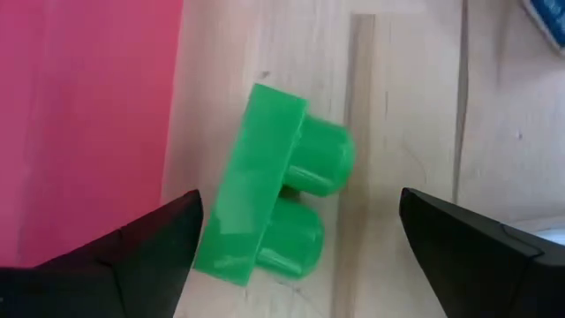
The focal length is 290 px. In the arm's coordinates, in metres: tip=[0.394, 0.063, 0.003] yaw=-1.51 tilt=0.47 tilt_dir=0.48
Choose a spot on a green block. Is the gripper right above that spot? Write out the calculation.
Green block: pixel (256, 203)
Going straight down, the gripper lands at: (308, 207)
Offset right in the image ≈ -0.014 m
Offset up in the image ≈ 0.003 m
Image right, in the arm's axes = (cos(yaw), sin(yaw)) = (cos(-1.51), sin(-1.51)) = (0.061, -0.998)
Image up, in the arm's axes = (-sin(yaw), cos(yaw)) = (0.998, 0.061)
Move = offset right · image right + offset up · image up = -0.014 · (0.061, -0.998) + 0.003 · (0.998, 0.061) = (0.002, 0.014) m
Target = tip + move = (0.394, 0.063) + (0.002, 0.014) = (0.396, 0.077) m
Distance to move = √(0.002² + 0.014²) = 0.014 m
Lined up (within 0.02 m)? 0.014 < 0.02, so yes
